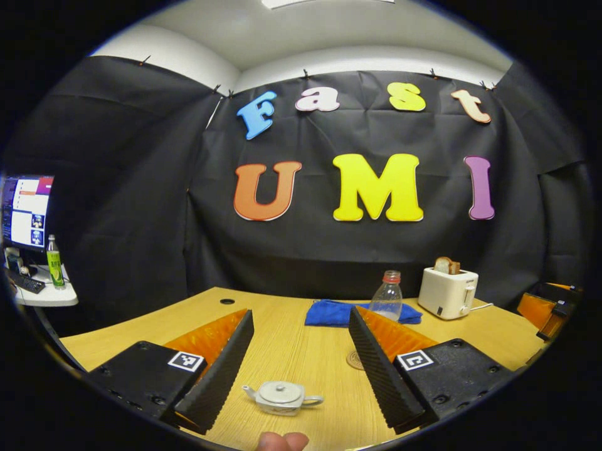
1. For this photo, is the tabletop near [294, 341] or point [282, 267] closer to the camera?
The tabletop near [294, 341]
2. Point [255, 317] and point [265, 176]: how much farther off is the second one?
Around 33.6 centimetres
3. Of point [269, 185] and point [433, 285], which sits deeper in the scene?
Point [269, 185]
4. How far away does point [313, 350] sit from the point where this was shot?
Around 35.5 centimetres
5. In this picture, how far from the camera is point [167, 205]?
Around 78.2 centimetres
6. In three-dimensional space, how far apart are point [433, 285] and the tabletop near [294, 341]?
Around 45.2 centimetres
